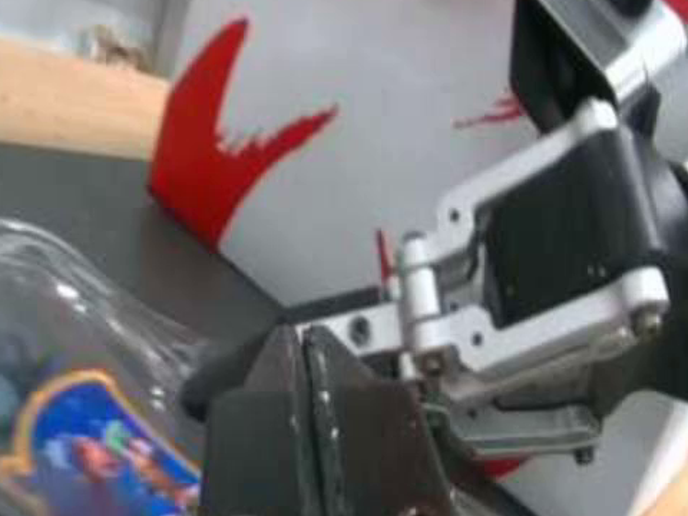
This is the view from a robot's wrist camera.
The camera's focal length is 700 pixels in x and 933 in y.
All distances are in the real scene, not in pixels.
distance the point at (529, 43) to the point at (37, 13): 10.2 feet
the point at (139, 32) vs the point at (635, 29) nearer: the point at (635, 29)
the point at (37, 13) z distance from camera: 9.5 feet
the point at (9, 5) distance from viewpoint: 9.1 feet
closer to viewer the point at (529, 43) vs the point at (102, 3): the point at (529, 43)
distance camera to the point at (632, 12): 0.7 feet
